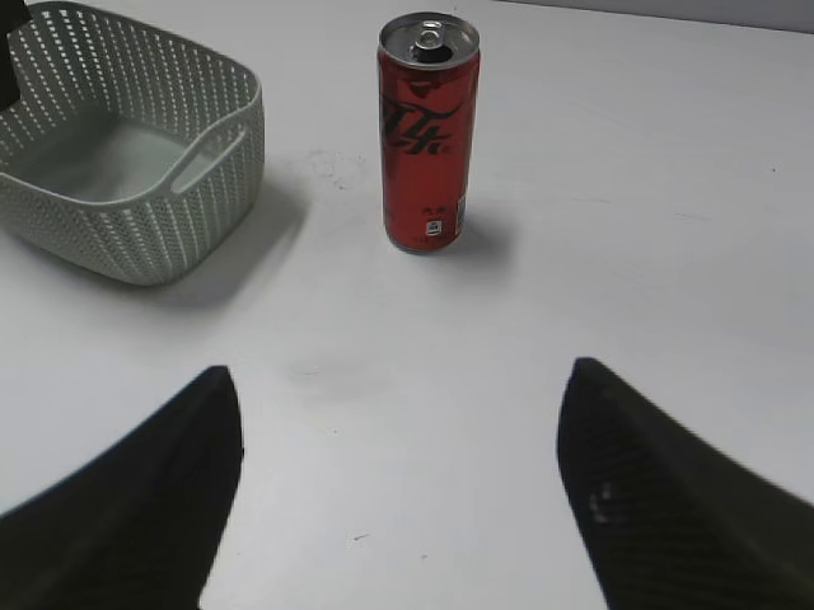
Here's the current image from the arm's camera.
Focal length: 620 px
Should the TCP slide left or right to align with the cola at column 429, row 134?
Right, no doubt.
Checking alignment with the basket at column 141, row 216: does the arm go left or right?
Pretty sure it's left.
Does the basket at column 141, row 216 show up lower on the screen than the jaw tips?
No.
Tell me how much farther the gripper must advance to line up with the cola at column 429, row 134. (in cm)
Looks like 24.4 cm.
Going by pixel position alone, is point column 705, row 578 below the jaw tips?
Yes.
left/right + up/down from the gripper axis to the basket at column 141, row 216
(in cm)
The gripper should go 14.1 cm left and 3.7 cm down.
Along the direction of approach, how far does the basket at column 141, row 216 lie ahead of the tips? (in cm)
About 23.5 cm along the axis.
